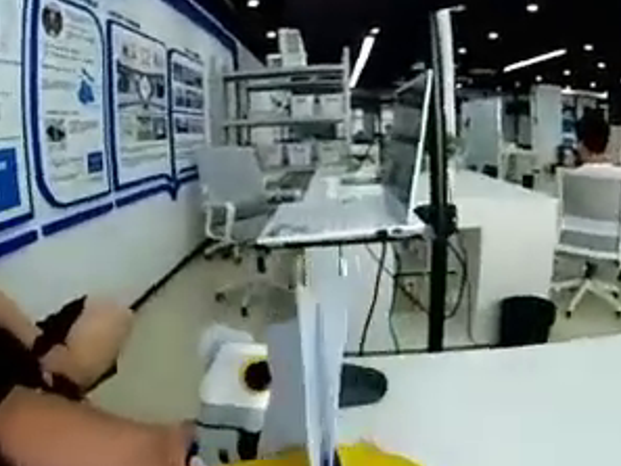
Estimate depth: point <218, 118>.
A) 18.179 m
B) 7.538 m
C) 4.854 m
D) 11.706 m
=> C) 4.854 m
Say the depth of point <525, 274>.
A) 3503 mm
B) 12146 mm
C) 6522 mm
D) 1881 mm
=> D) 1881 mm
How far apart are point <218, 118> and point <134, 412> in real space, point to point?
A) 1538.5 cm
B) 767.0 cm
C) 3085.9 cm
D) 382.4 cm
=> D) 382.4 cm
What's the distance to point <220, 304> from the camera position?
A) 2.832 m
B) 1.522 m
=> A) 2.832 m
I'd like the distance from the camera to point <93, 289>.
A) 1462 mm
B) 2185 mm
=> B) 2185 mm
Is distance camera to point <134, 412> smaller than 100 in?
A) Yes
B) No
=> A) Yes
